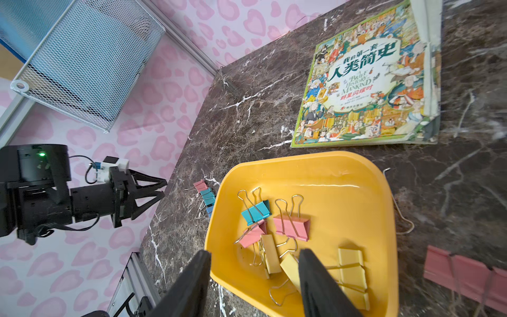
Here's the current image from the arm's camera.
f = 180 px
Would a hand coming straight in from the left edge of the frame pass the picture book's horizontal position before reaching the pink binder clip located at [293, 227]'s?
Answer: no
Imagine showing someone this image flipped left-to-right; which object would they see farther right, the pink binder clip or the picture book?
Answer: the pink binder clip
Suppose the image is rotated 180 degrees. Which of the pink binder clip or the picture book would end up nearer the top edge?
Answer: the pink binder clip
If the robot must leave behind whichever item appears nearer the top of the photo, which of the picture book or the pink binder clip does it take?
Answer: the pink binder clip
